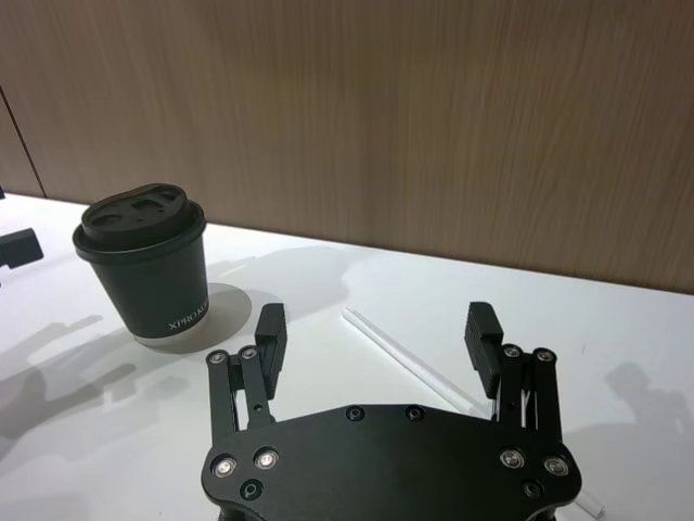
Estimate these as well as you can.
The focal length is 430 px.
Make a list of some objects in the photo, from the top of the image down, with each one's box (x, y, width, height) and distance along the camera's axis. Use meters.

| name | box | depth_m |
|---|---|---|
| black paper coffee cup | [73, 185, 135, 161] | 0.284 |
| white paper straw | [343, 308, 262, 212] | 0.297 |

